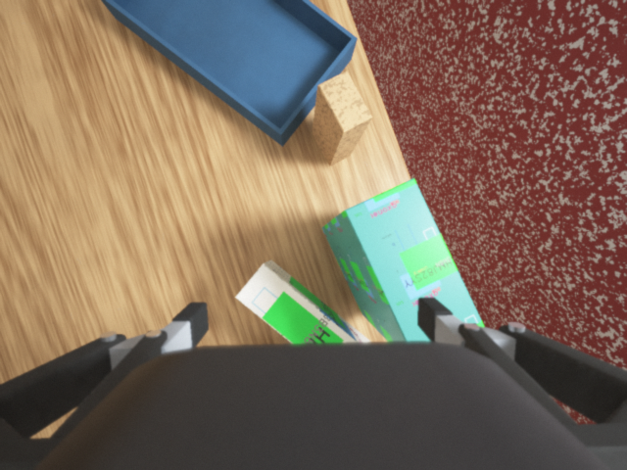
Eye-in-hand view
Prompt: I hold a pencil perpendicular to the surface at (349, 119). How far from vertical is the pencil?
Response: 0°

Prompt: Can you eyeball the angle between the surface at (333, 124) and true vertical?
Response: 1°

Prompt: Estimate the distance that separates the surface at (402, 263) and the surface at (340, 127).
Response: 11.4 centimeters

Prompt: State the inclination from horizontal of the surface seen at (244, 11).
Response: 0°

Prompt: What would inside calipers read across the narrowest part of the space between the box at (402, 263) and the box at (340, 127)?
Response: 5.4 centimeters

